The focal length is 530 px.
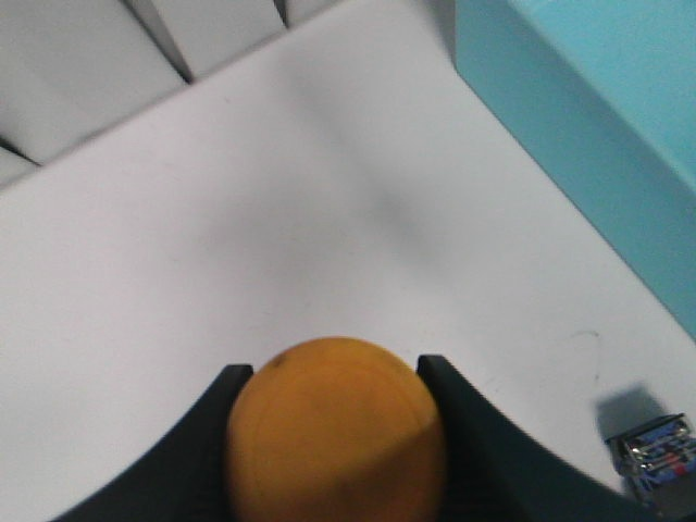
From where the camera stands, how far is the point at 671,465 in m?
0.265

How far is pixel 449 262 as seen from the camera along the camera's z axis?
0.330 m

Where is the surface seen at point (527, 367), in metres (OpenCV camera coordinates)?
(0.103, 0.073, 0.309)

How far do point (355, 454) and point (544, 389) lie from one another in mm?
250

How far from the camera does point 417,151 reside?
1.152 ft

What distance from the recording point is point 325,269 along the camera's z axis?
13.27 inches

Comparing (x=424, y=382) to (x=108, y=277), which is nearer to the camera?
(x=424, y=382)

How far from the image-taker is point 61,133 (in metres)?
0.363

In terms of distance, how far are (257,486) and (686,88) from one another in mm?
357

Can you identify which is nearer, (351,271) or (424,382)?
(424,382)

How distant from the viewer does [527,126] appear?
0.319 meters

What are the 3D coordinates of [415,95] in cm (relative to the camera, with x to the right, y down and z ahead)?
(4.6, -9.7, 36.1)

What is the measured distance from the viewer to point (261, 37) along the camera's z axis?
37.1 centimetres

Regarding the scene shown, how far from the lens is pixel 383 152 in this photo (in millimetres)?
353

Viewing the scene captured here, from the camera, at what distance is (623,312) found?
1.018 feet

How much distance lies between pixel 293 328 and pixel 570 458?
17.1cm

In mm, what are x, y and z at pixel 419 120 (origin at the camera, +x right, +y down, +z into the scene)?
(47, -79, 356)

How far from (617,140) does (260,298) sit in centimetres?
21.6

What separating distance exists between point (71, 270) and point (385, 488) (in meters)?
0.328

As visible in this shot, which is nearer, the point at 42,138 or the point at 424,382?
the point at 424,382

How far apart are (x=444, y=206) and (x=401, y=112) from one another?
0.071m
